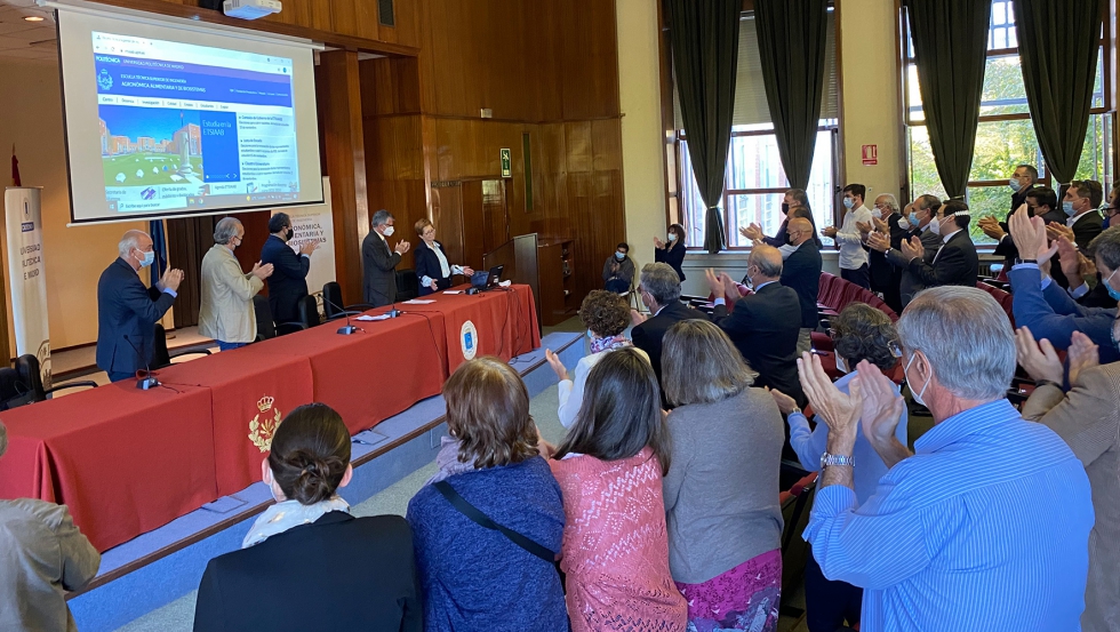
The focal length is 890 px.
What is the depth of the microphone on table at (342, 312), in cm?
565.6
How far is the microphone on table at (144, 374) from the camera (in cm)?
430.9
